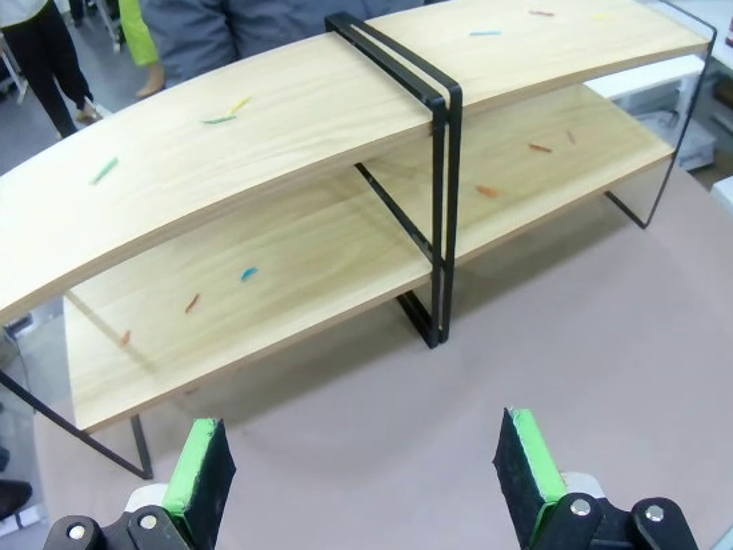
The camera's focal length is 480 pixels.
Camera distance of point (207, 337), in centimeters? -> roughly 45.8 cm
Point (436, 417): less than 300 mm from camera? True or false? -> false
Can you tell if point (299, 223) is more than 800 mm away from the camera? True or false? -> false
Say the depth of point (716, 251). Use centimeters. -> roughly 65.4 cm
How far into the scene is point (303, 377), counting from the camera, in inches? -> roughly 23.5 in
